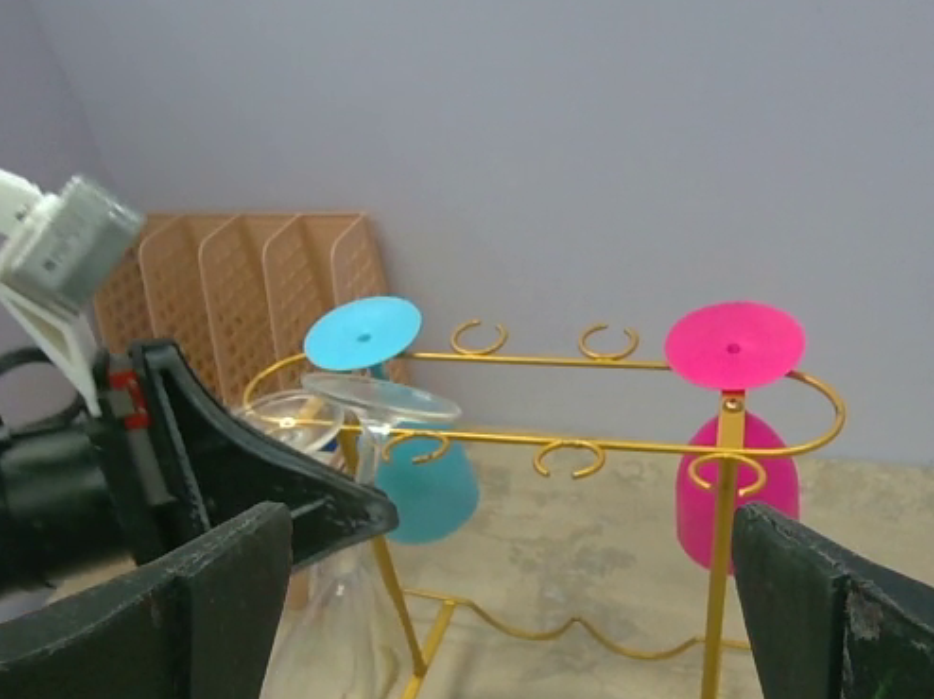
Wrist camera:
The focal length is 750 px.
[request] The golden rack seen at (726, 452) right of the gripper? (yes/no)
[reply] Yes
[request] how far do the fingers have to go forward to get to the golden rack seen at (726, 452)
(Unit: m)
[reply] About 0.133 meters
